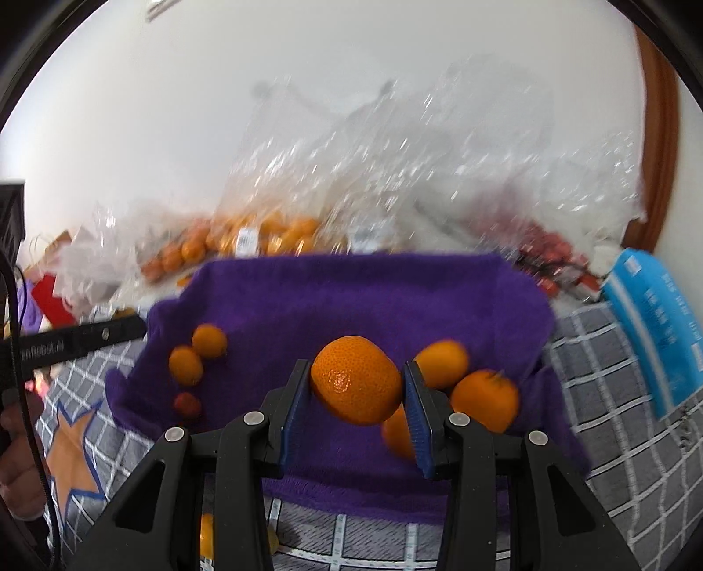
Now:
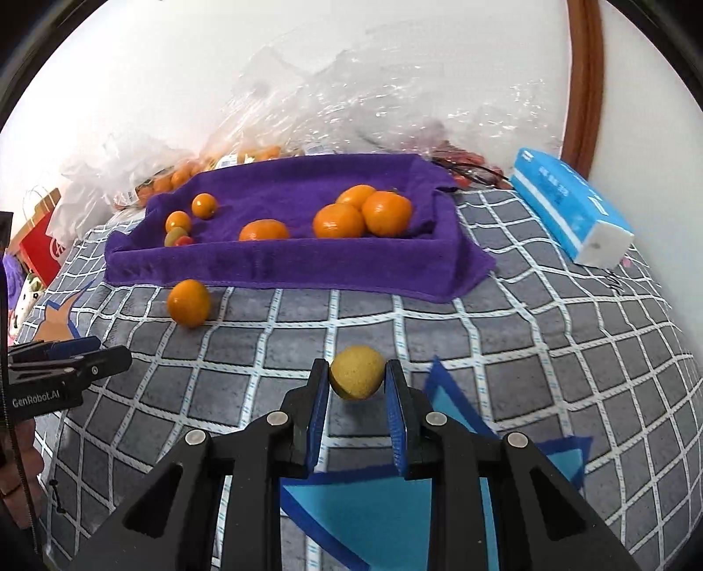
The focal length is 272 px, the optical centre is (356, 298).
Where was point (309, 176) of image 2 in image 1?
[356, 283]
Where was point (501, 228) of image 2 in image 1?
[598, 381]
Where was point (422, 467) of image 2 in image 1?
on the gripper
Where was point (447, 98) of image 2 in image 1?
[521, 150]
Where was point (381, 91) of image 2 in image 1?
[458, 159]
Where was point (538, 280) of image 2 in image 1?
[624, 473]
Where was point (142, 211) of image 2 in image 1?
[150, 292]
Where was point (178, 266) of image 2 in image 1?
hidden
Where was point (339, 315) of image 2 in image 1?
[414, 557]
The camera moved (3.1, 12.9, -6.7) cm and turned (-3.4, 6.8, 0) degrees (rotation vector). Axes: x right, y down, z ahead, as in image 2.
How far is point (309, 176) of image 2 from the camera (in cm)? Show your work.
In image 1: (356, 283)
Lens distortion: too large to triangulate
Depth by eye ≈ 32.4 cm
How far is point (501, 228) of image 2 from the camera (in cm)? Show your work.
In image 1: (598, 381)
Lens distortion: too large to triangulate
Depth by eye ≈ 23.9 cm
